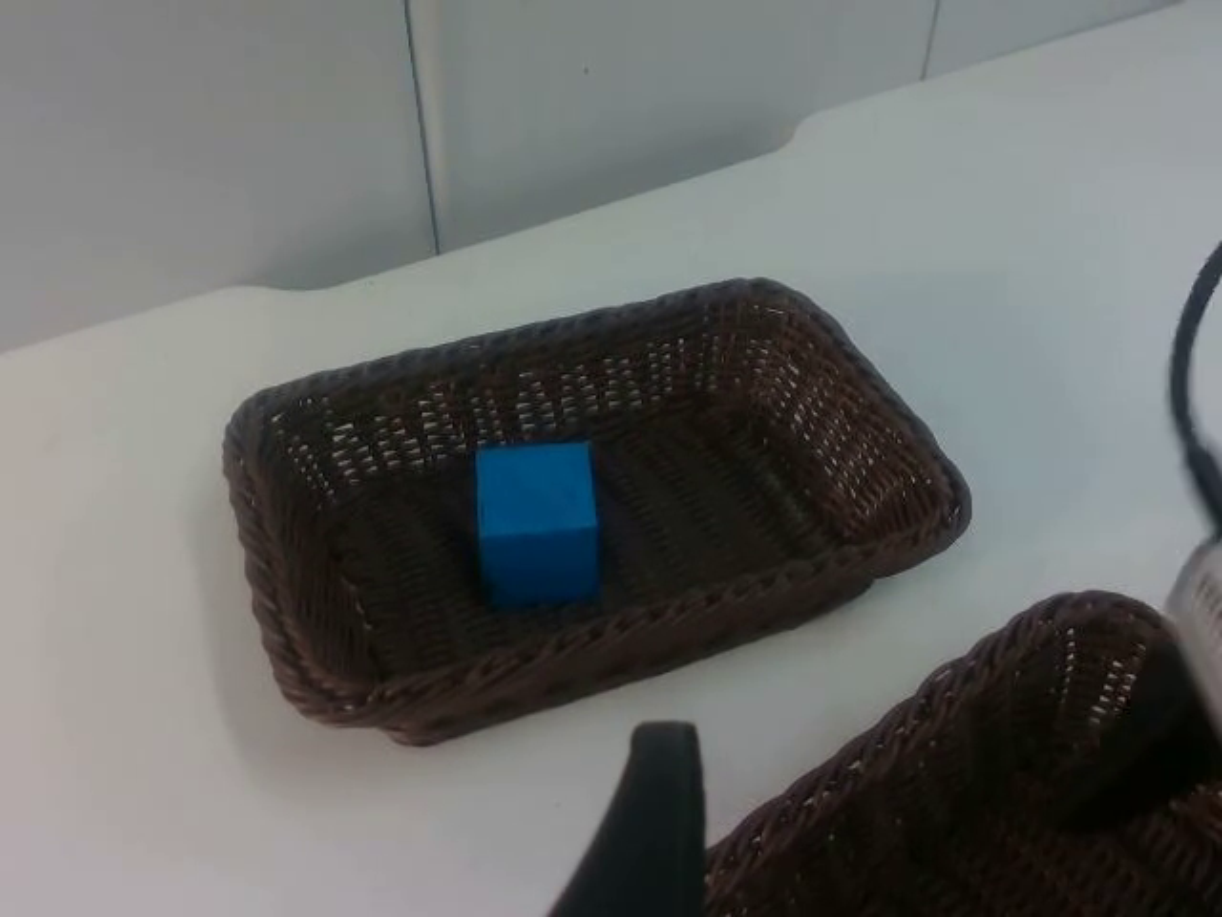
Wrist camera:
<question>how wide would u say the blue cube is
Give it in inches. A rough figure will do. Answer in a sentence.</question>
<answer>A gripper closing on the blue cube needs an opening of about 2 inches.</answer>
